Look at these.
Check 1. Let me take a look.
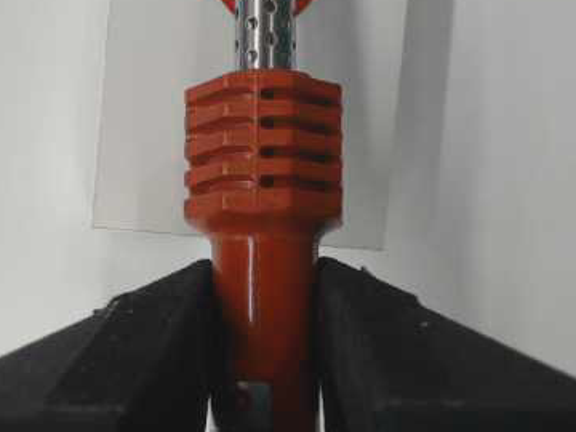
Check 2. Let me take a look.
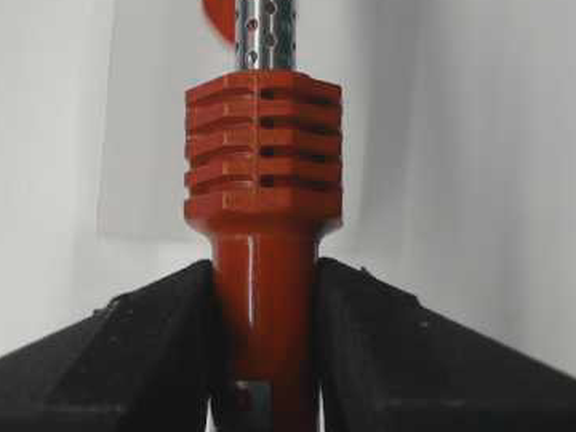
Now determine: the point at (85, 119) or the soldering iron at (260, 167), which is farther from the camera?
the point at (85, 119)
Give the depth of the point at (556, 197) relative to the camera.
24.7 centimeters
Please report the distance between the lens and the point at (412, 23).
23.8 centimeters
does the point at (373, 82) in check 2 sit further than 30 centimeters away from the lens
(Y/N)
N
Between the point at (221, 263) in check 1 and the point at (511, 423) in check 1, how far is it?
7.7 centimeters
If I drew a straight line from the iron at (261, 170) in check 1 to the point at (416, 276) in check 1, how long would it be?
8.3 centimeters
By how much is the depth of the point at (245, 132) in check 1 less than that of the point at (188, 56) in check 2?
6.7 centimeters
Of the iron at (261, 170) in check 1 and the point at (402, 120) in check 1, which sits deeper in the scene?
the point at (402, 120) in check 1
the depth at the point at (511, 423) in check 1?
8.1 centimeters
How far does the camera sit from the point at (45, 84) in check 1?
21.0 centimeters
